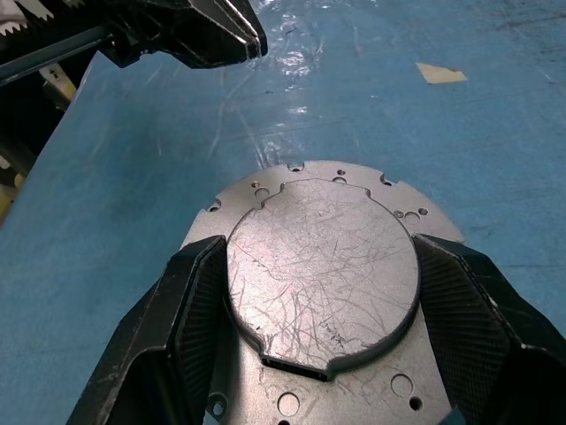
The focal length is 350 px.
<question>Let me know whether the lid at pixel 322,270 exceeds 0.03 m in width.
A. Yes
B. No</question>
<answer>A</answer>
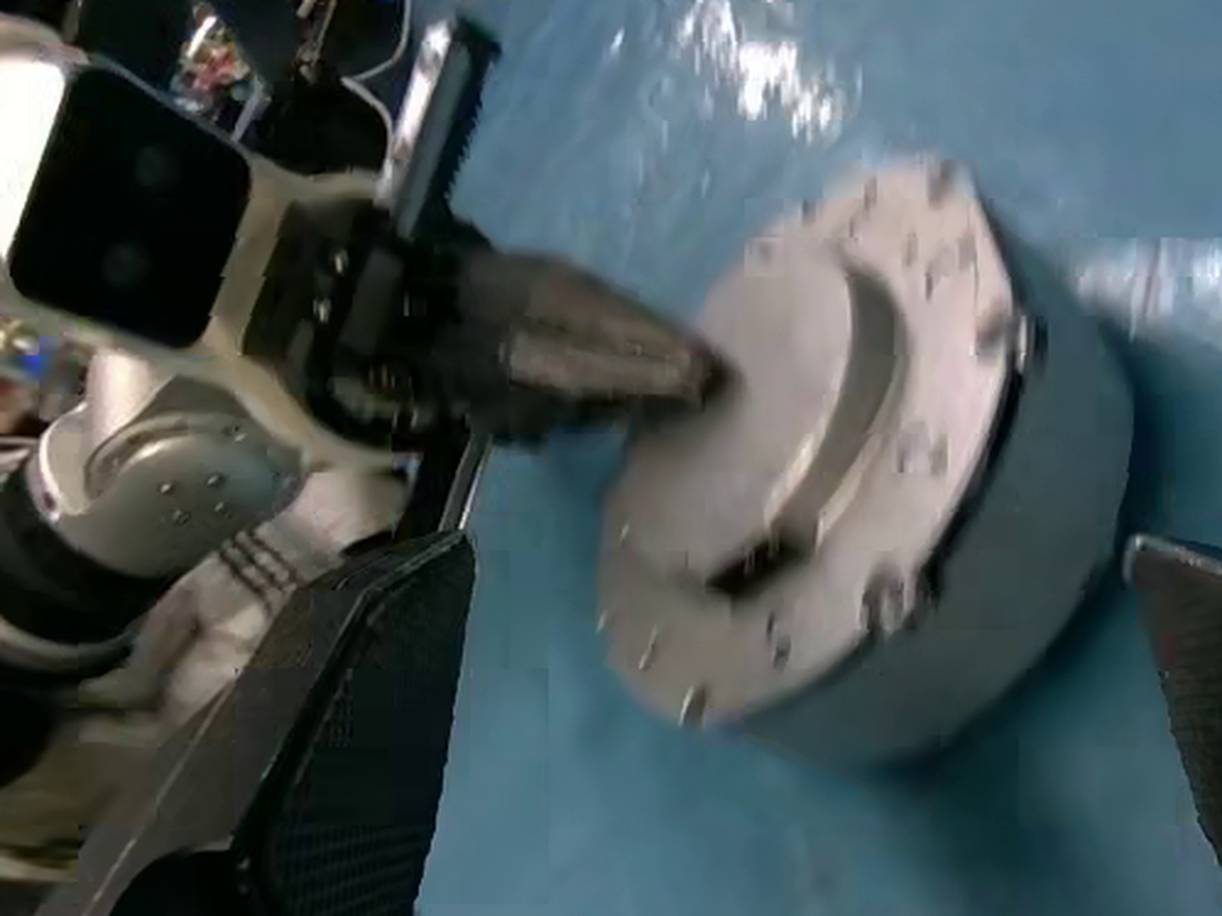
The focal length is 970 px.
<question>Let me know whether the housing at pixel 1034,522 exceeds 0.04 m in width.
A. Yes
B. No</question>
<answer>A</answer>
